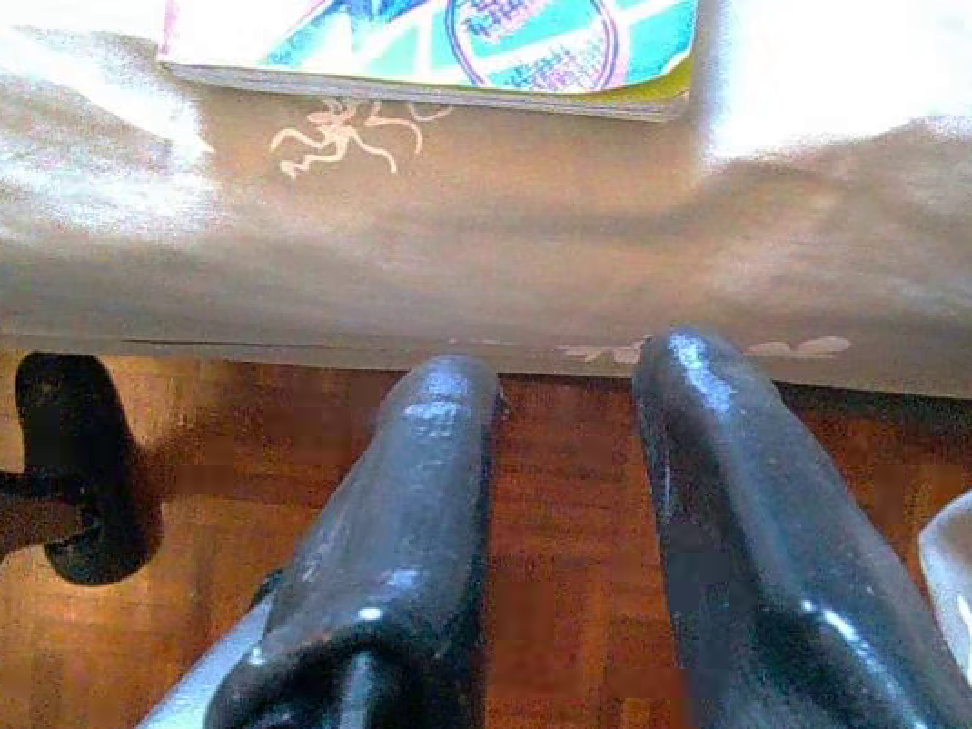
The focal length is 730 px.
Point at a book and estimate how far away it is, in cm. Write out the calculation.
Position in the image: (613, 59)
Endpoints: (160, 59), (689, 59)
Size in the image = 689 - 160 = 529 px
Actual size ≈ 15.3 cm
Distance = focal length × actual size / size in the image = 730 × 15.3 / 529 = 21.1 cm
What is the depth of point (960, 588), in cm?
24.2
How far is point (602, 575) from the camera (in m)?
0.688
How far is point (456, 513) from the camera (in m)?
0.061
